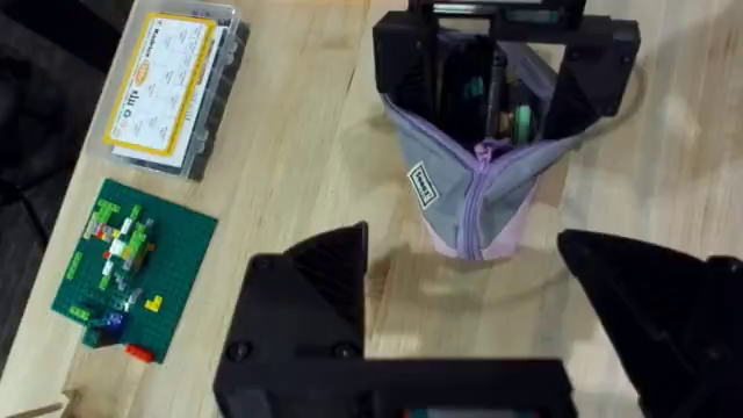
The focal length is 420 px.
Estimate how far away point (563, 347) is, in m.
0.361
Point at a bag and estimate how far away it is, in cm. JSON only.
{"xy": [473, 187], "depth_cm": 31.7}
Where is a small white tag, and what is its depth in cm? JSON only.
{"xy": [424, 187], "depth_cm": 36.5}
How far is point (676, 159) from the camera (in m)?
0.368
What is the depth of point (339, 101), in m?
0.451
